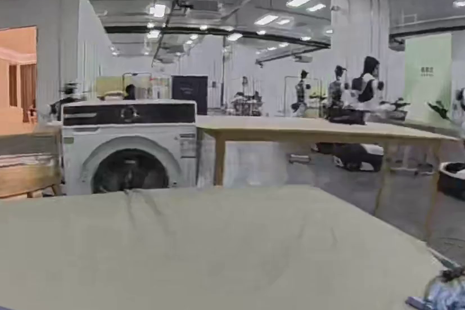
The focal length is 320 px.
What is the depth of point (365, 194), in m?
3.006
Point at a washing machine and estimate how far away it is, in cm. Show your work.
Location: (114, 144)
Edge pixels: (62, 148), (197, 144)
Apparent size = sqrt((197 - 62)^2 + (148 - 144)^2) = 135 px
Actual size ≈ 58.3 cm
Depth = focal length * actual size / apparent size = 320 * 58.3 / 135 = 138.2 cm
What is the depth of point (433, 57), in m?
3.705
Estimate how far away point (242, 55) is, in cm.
782.1
